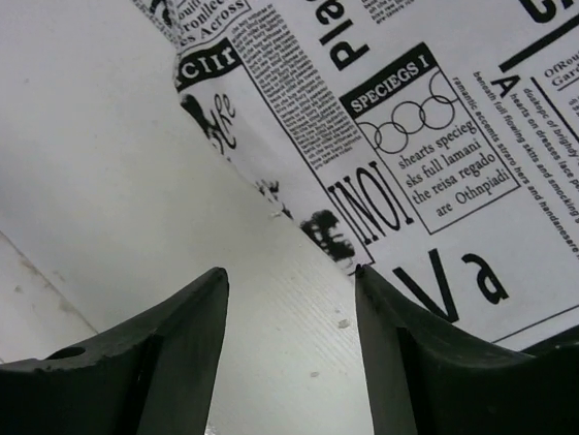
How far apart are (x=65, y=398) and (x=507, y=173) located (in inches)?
9.14

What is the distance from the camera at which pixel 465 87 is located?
0.223m

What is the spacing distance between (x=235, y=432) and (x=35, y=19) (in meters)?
0.342

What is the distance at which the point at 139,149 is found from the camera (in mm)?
297

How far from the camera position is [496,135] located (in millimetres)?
222

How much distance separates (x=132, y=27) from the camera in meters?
0.282

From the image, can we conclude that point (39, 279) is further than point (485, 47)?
Yes

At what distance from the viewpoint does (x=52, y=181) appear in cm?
32.1

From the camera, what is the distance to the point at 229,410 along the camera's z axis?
12.36 inches

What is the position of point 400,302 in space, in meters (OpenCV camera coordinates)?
(0.029, 0.022, 0.103)

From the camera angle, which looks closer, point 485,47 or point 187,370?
point 187,370

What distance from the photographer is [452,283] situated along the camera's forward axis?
24.2 cm

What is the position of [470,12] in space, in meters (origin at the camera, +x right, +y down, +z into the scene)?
(0.099, -0.112, 0.218)

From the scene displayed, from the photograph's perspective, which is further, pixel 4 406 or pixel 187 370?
pixel 187 370

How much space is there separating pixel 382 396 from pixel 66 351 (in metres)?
0.069

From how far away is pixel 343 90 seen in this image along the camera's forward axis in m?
0.240

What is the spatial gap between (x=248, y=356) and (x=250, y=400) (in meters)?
0.036

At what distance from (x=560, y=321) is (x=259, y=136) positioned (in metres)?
0.206

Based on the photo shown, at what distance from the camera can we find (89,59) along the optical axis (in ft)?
0.971

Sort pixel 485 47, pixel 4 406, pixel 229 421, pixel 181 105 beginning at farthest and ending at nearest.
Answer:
pixel 229 421 > pixel 181 105 > pixel 485 47 > pixel 4 406

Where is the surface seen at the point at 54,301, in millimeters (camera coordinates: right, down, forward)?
(-193, 69, 339)

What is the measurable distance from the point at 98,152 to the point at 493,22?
27.4 cm

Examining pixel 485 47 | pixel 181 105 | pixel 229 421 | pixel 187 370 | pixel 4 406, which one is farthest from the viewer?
pixel 229 421
